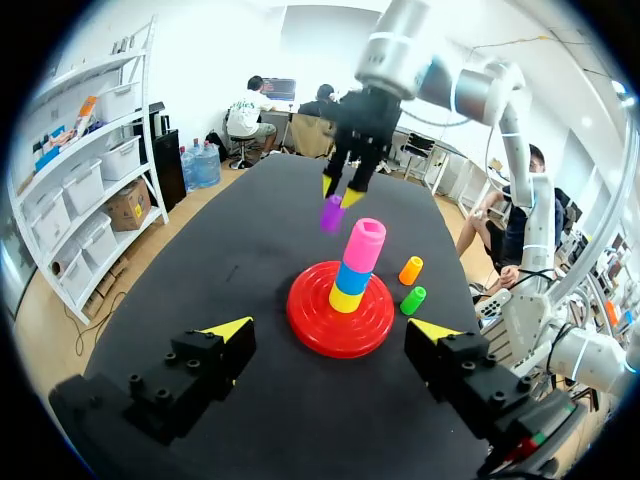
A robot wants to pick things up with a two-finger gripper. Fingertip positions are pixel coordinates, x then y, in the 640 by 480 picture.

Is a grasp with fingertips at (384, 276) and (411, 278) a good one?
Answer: No

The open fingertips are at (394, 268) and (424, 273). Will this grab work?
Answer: Yes

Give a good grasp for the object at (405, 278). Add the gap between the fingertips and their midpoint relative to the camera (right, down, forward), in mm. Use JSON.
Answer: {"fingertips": [[399, 265], [421, 279]], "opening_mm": 52, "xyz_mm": [155, 55, 384]}

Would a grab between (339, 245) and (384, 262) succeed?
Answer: Yes

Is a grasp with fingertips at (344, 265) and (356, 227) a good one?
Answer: Yes

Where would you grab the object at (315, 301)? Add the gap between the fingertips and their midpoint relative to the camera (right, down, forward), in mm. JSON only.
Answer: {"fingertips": [[339, 240], [387, 258]], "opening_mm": 59, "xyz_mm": [39, 6, 239]}

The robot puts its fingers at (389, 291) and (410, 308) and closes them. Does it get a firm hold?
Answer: No

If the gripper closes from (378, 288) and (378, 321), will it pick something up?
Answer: No

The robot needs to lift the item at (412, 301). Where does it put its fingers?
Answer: [[401, 294], [422, 311]]

